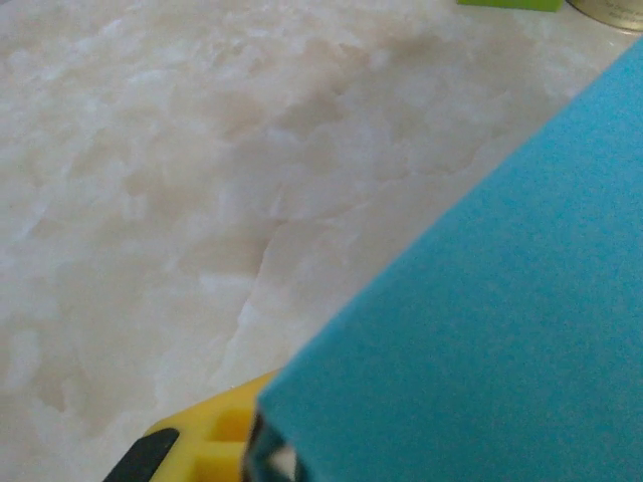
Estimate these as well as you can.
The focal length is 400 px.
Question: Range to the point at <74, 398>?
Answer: 16.1 centimetres

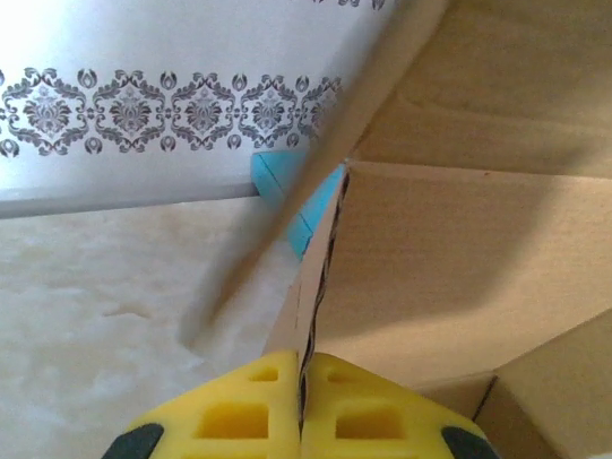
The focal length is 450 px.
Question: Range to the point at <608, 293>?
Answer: 17.0 centimetres

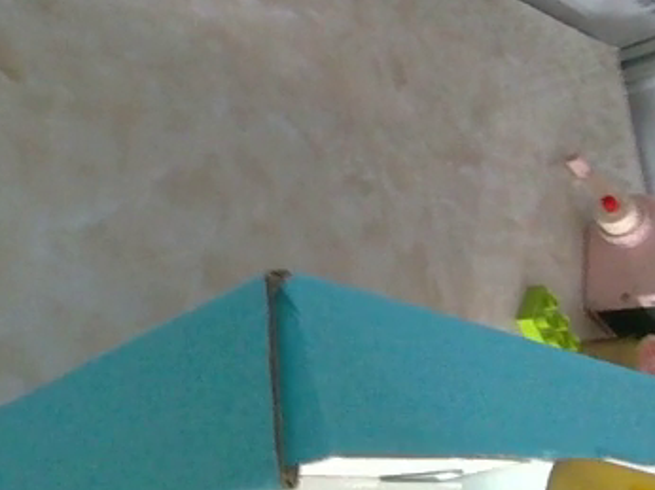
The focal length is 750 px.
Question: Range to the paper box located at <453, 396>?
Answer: 12.4 centimetres

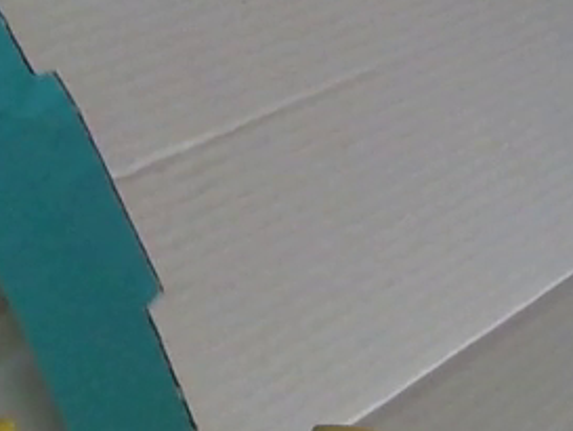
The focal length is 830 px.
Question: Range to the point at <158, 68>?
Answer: 18.6 centimetres

